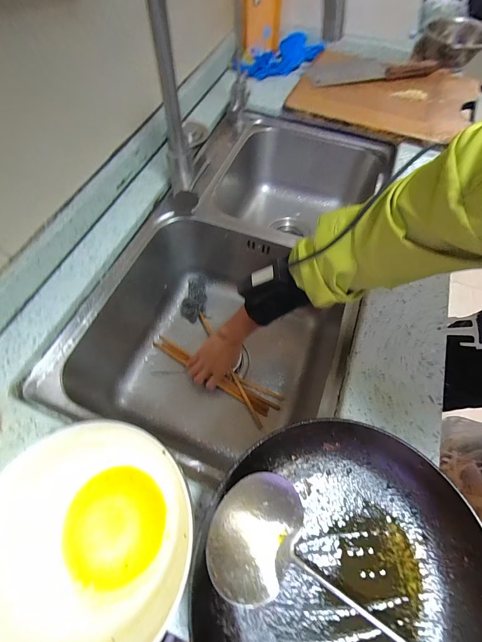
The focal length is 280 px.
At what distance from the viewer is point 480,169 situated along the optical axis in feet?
0.614

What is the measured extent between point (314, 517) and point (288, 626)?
8.7 cm

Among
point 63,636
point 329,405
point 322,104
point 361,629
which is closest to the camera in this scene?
point 63,636

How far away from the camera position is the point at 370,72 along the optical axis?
2.432 feet

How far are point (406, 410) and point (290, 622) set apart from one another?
0.245 meters

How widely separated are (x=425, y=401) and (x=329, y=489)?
16.5cm

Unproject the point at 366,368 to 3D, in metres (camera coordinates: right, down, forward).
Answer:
(0.165, 0.062, 0.370)

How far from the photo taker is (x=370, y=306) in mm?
414

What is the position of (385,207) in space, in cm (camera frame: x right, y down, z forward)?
(12.9, -10.2, 25.1)

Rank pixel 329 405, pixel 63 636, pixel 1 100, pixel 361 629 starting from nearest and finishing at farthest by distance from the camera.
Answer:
pixel 63 636 < pixel 361 629 < pixel 329 405 < pixel 1 100

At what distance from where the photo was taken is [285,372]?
23.14 inches

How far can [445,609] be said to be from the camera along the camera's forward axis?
0.839 ft

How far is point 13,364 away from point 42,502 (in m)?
0.192

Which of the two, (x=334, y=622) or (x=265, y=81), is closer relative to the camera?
(x=334, y=622)

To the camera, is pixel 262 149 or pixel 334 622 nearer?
pixel 334 622

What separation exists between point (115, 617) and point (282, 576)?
15.0 cm

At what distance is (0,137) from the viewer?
53.4 cm

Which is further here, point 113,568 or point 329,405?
point 329,405

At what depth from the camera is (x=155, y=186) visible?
1.748 ft

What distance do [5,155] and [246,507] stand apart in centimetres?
75.1

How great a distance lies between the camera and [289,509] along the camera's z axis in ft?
0.944

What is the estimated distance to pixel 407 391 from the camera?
1.168 feet

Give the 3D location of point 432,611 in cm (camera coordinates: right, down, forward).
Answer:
(17.6, 26.6, 25.7)
